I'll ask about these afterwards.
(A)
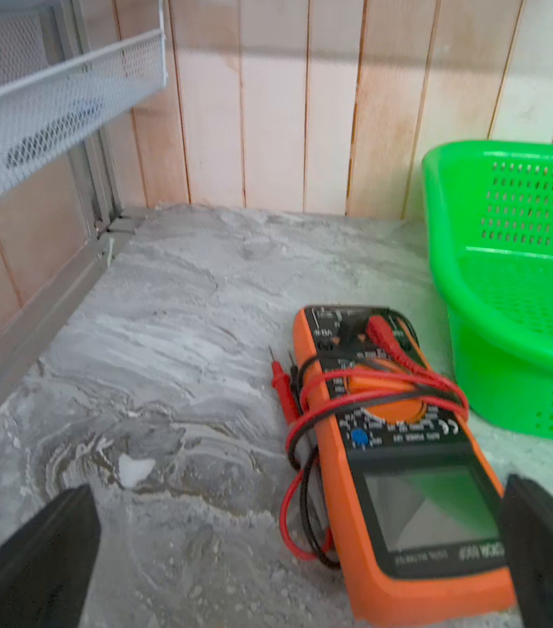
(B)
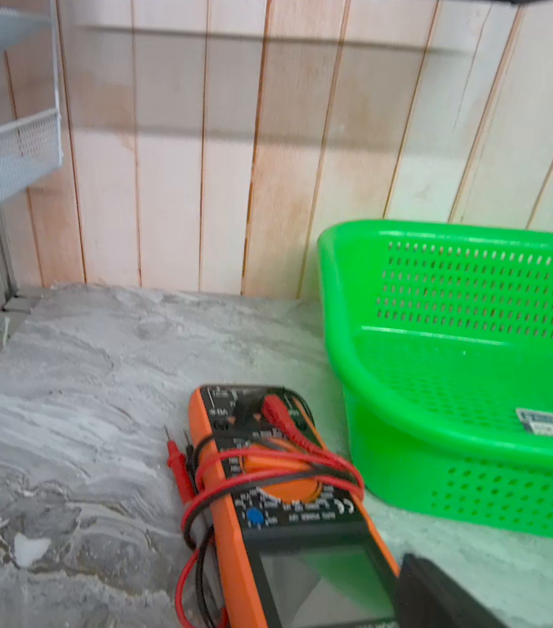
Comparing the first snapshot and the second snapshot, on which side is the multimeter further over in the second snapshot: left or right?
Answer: left
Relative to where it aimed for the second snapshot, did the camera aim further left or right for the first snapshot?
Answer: left
